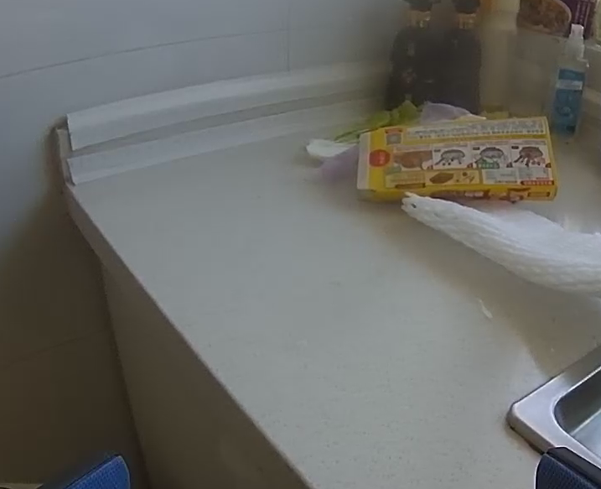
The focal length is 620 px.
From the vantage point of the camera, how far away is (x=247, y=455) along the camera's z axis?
314 millimetres

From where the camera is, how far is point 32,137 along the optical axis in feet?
1.817

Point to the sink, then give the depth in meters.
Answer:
(583, 387), 0.330 meters

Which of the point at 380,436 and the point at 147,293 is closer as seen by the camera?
the point at 380,436

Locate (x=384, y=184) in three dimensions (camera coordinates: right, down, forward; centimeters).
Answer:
(6.8, -4.9, 51.5)

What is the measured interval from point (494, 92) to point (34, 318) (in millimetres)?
596

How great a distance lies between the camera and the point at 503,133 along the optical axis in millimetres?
516

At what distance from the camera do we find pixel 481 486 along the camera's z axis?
26.5cm

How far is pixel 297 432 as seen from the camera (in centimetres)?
29.7

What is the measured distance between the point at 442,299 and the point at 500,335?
0.050 metres

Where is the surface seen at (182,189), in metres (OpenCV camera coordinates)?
(-0.105, -0.049, 0.553)

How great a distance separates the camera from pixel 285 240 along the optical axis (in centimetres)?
47.2

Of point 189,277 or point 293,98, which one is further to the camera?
point 293,98

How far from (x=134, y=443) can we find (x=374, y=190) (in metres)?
0.474

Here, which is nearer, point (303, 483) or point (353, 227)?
point (303, 483)

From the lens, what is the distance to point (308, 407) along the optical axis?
0.315m

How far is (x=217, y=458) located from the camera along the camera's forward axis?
1.504 ft

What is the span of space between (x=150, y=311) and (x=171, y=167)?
228 millimetres
